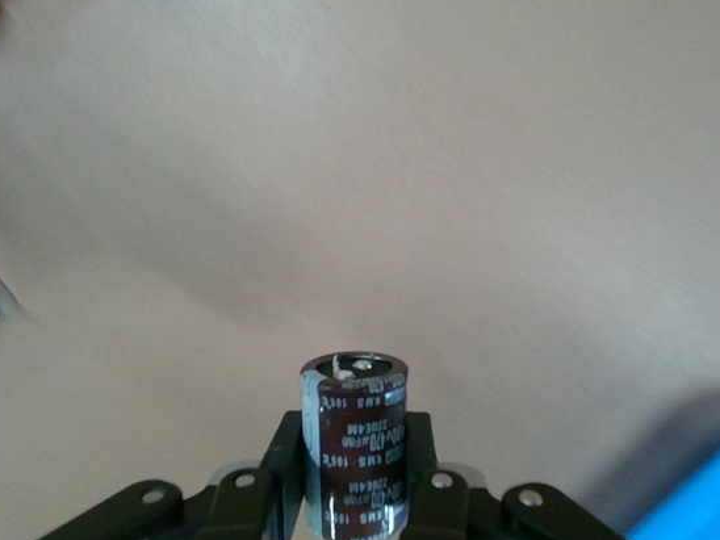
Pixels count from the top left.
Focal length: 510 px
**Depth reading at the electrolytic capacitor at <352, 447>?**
13.3 centimeters

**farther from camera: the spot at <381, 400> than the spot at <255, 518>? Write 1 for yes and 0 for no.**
1

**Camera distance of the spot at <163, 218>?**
25.5 centimeters

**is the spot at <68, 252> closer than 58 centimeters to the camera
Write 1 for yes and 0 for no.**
1

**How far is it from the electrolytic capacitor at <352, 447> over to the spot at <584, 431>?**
18.5 centimeters

